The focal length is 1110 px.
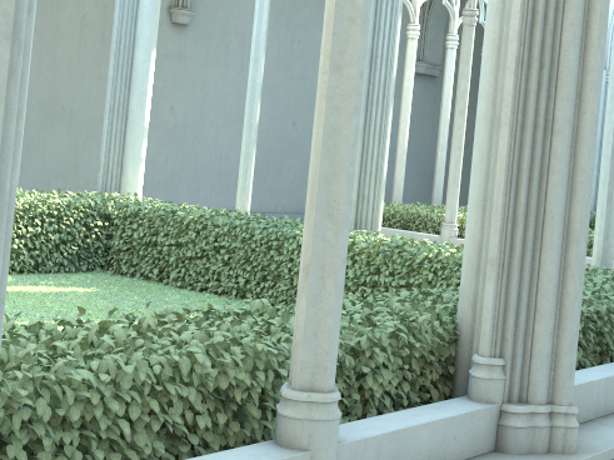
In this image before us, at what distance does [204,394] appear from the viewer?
177 inches

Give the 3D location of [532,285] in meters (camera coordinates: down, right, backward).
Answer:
(0.27, 1.11, -5.44)

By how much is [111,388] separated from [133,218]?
346 inches

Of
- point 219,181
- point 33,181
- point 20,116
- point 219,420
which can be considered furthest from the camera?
point 219,181

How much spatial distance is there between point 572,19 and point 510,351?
1.66m

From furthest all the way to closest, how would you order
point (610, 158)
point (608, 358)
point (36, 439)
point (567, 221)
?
point (610, 158), point (608, 358), point (567, 221), point (36, 439)

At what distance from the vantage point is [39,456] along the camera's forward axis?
384 cm

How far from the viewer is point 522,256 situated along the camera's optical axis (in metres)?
5.42

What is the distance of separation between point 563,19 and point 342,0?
160 cm

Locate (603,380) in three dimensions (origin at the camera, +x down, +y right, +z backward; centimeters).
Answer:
(86, 170, -633)

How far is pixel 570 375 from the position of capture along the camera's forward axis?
5.49 meters

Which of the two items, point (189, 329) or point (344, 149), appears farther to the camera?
point (189, 329)

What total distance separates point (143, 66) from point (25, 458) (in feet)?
35.7

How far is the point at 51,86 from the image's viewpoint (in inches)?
733

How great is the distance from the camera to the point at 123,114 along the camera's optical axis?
1431 cm

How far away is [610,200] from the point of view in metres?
10.2

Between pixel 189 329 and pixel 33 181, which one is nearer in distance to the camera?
pixel 189 329

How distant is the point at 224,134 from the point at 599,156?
8.36 m

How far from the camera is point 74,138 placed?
752 inches

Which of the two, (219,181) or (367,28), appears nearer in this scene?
(367,28)

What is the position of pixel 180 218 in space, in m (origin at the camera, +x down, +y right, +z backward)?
(-0.14, -1.38, -12.28)

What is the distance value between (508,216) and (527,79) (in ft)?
2.23

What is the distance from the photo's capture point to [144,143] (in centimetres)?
1435
